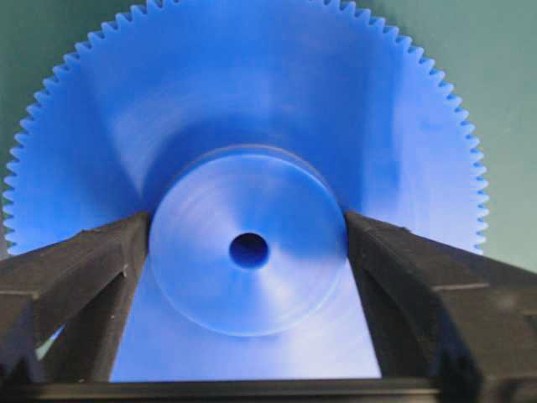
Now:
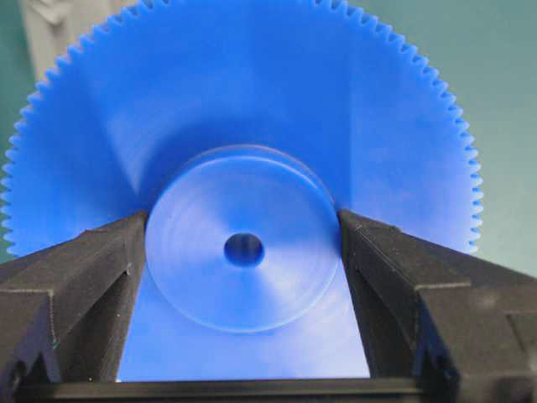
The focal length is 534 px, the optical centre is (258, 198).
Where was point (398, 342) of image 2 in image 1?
on the gripper
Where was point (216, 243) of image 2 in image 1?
moved
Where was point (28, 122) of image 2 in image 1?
moved
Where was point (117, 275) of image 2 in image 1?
on the gripper
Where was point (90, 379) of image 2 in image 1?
on the gripper
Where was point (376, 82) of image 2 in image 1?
out of view
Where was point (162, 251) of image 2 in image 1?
moved
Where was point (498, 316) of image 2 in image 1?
on the gripper
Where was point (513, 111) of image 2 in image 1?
out of view
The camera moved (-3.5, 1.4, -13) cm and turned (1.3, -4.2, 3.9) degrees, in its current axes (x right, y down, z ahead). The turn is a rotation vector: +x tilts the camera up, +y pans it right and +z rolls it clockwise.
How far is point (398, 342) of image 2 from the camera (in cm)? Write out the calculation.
Match in image 1: it moves with the camera, so can't triangulate
Estimated depth ≈ 13.1 cm
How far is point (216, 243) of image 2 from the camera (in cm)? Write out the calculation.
Match in image 1: it moved, so can't triangulate
Estimated depth ≈ 16.1 cm
